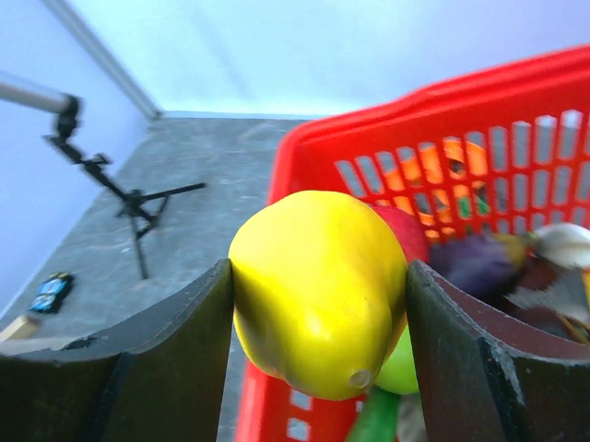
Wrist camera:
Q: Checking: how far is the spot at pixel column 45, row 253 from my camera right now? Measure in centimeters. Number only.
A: 80.9
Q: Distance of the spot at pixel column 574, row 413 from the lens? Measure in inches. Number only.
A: 2.0
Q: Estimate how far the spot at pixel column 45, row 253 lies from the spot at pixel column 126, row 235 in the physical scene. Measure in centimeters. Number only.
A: 21.3
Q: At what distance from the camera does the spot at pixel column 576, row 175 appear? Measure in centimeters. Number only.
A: 28.0
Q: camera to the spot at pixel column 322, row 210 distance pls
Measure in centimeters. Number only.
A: 13.0
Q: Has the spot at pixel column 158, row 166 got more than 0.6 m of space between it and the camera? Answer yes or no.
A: yes
